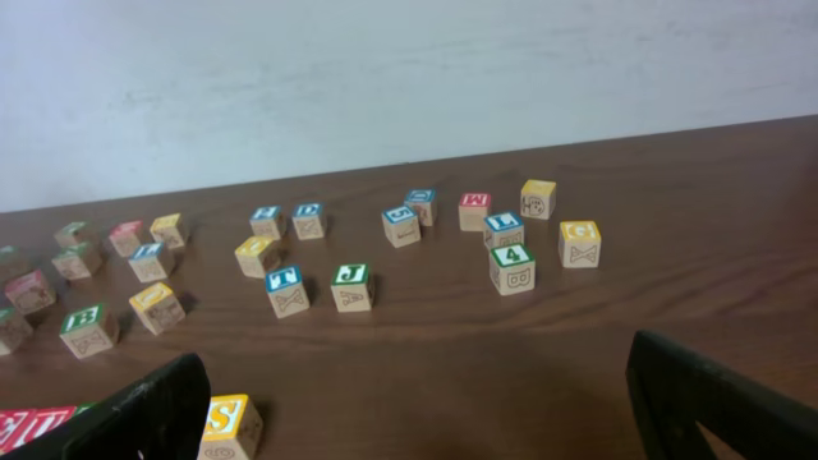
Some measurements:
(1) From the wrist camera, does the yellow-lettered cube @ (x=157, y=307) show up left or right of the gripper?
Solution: left
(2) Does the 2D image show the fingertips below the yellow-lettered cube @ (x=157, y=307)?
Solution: yes
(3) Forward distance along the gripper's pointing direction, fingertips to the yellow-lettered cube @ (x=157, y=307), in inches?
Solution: 8.9 inches
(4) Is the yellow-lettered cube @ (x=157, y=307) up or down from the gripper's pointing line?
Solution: down
